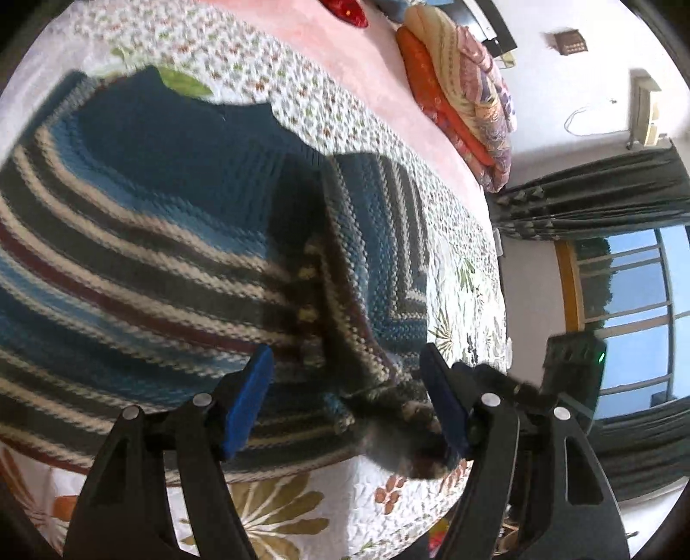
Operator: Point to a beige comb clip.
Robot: Not in the image
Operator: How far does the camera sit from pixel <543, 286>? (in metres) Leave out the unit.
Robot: 1.95
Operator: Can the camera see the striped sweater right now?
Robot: Yes
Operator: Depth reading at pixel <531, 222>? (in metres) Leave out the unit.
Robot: 2.05
